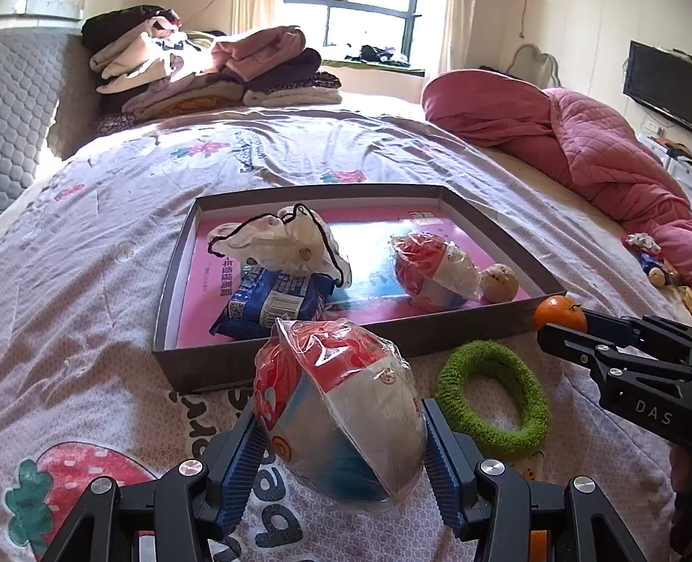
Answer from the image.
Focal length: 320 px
Operator: Estimate the distance from the camera to the spot at column 134, row 169.
Robot: Approximately 46.4 cm.
Operator: Is the wrapped snack seen at column 344, row 411 more remote from the camera than the spot at column 587, row 163? Answer yes or no.
Robot: No.
Operator: Quick one: depth of the spot at column 421, row 220?
Robot: Approximately 36.4 cm.
Operator: Depth reading at the spot at column 383, row 218?
Robot: Approximately 35.8 cm.
Operator: Find the distance between the spot at column 298, row 136 and the camera.
Robot: Approximately 61.8 cm.
Operator: How much farther from the viewer is the spot at column 493, row 62 than the spot at column 209, row 165?
Robot: Approximately 202.6 cm.
